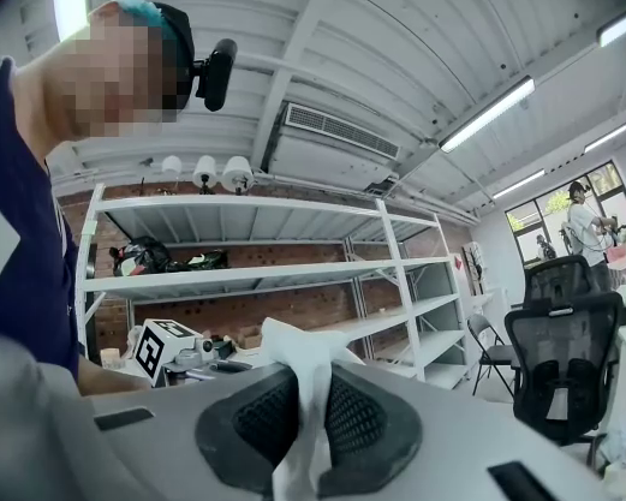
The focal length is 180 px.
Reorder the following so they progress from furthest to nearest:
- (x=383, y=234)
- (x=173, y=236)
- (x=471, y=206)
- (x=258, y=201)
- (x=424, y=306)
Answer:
(x=471, y=206) → (x=383, y=234) → (x=424, y=306) → (x=173, y=236) → (x=258, y=201)

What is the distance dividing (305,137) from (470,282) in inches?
158.75

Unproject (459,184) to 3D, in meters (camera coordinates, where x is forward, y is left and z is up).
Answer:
(2.832, -2.777, 1.322)

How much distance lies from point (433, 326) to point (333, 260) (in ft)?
4.983

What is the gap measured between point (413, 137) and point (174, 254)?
8.953 feet

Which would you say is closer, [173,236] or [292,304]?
[173,236]

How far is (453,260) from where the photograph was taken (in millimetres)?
1830

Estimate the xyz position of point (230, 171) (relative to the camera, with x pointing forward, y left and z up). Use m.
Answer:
(1.018, 0.501, 0.488)

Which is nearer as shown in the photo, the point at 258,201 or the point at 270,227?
the point at 258,201

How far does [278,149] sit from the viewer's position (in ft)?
4.792

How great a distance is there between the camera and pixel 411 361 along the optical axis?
1.190m

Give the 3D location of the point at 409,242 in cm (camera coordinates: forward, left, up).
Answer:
(246.1, -139.7, 14.0)

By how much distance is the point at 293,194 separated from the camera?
1959 mm

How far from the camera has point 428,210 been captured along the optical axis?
2754mm

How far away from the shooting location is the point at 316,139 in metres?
1.505

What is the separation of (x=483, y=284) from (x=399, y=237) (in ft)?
8.627

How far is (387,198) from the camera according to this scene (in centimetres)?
233.0

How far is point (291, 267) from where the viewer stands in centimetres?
93.6

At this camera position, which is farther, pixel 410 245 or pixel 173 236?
pixel 410 245

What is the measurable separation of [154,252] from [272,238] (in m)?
0.917

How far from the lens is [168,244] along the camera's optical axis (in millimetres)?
1196

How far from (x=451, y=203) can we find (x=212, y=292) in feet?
14.146

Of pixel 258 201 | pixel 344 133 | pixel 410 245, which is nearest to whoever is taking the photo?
pixel 258 201
